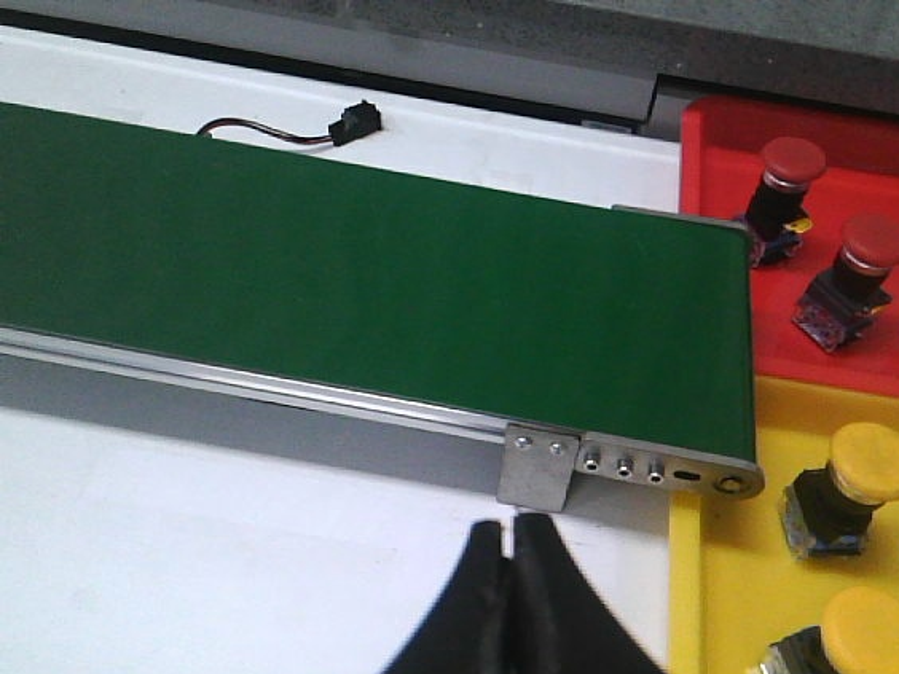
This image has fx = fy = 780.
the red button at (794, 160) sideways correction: Right: 16.3 cm
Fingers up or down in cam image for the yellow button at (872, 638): Down
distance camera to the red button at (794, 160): 46.0 cm
